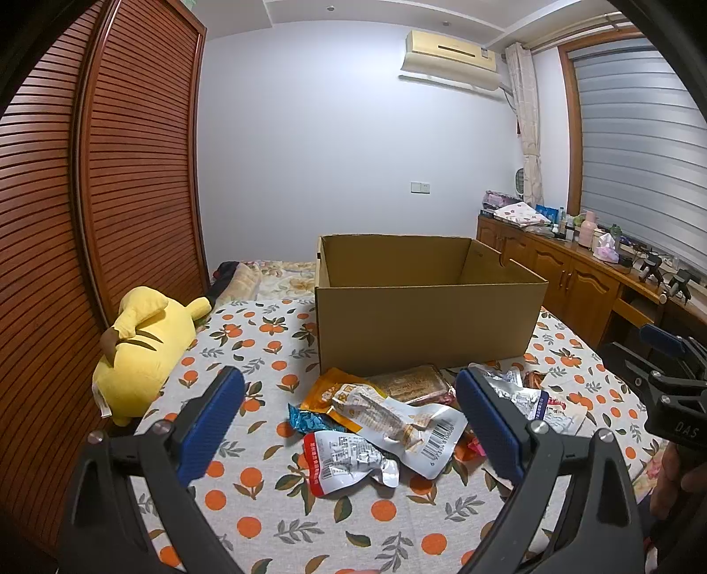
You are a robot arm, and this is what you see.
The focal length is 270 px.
I'd like the distance from the camera to the spot at <385, 69>.
Its depth is about 1.66m.

What's the as-the-crow-flies distance from the spot at <325, 106> to the spot at <250, 108>?
Best guess: 0.60m.

Distance of the spot at <213, 481> from the lens?
I'd estimate 0.18m.

Estimate the true distance between the spot at <213, 481> and the spot at <169, 322>.
~0.51m

Need the closer of the spot at <325, 106> and the spot at <169, 322> to the camera.
The spot at <169, 322> sits closer.

Measure how far the spot at <502, 139> and the spot at <385, 69> are from each other.
About 1.23m apart.

What's the camera's distance to the spot at <502, 139>?
About 1.95m from the camera.

